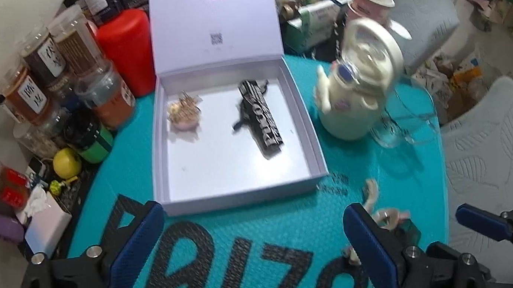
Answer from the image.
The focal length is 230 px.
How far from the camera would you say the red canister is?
32.2 cm
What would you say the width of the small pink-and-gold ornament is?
5.3 cm
